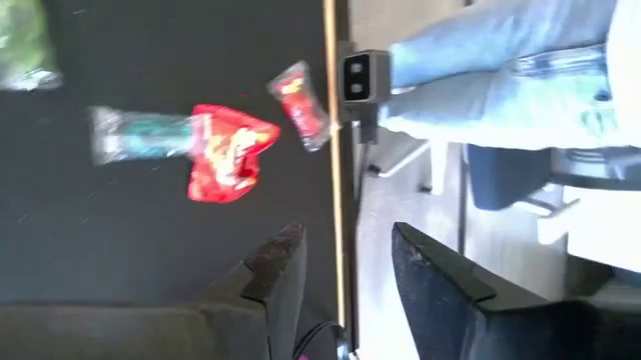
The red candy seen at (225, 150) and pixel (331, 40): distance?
155 mm.
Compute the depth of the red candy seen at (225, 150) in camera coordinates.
257 mm.
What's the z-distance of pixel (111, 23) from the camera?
218 mm.
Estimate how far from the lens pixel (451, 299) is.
66 mm.
